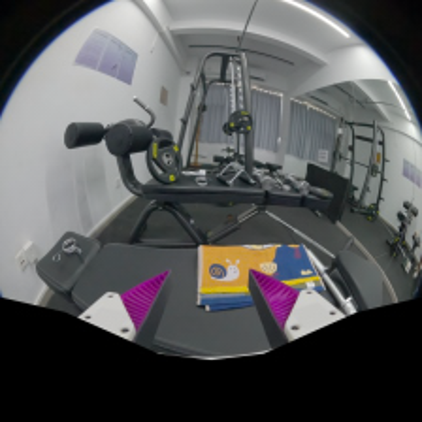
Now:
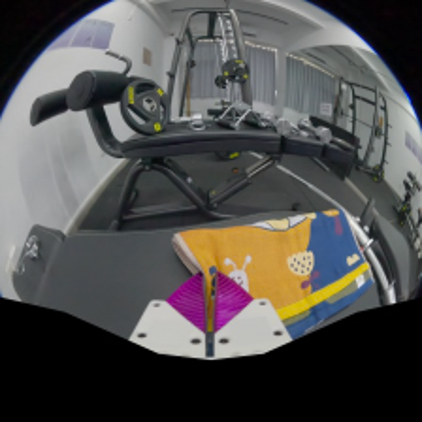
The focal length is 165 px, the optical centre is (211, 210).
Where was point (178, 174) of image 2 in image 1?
[183, 215]
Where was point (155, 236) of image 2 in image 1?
[170, 252]
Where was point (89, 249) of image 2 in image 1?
[126, 254]
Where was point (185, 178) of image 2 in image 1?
[189, 219]
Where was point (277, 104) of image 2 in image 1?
[280, 151]
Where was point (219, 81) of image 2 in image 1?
[226, 128]
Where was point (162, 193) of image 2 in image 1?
[167, 229]
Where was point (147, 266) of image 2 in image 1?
[165, 266]
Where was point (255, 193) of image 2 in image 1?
[247, 236]
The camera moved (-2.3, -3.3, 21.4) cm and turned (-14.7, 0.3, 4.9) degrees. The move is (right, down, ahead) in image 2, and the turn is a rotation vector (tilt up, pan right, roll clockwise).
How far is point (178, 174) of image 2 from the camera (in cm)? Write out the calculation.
In image 1: (183, 215)
Lens distortion: small
With the camera's turn undone = (183, 215) rotated by (14.7, -0.3, -4.9) degrees = (180, 175)
Disparity in x = 180 - 178 = 2 px, too small to triangulate
Estimated depth ≈ 78.3 cm
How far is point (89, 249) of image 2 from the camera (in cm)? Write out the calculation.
In image 1: (126, 254)
Lens distortion: too large to triangulate
Estimated depth ≈ 23.1 cm
